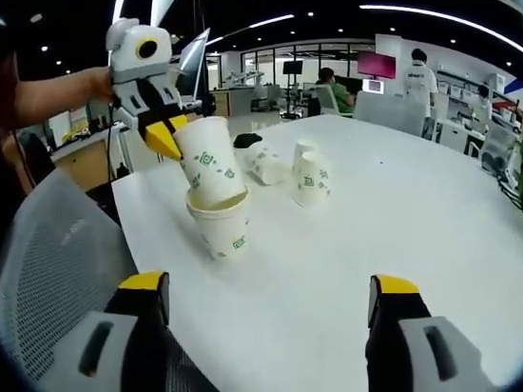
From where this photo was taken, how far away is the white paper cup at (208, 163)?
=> 7.3 inches
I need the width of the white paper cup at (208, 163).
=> 2.1 inches
